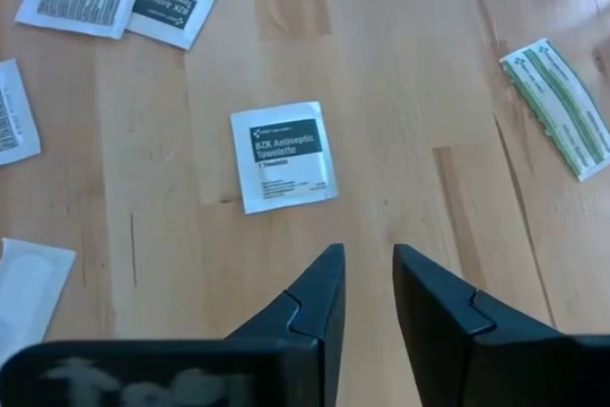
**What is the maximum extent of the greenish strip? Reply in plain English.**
Around 89 millimeters long.

